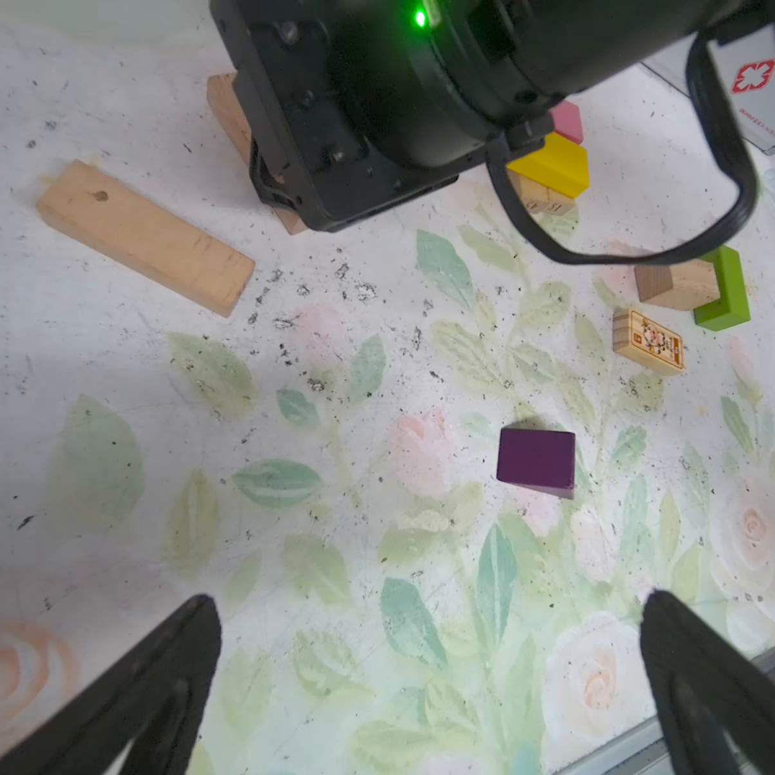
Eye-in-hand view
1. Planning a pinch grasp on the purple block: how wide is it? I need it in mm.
43 mm
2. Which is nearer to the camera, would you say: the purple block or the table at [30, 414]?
The table
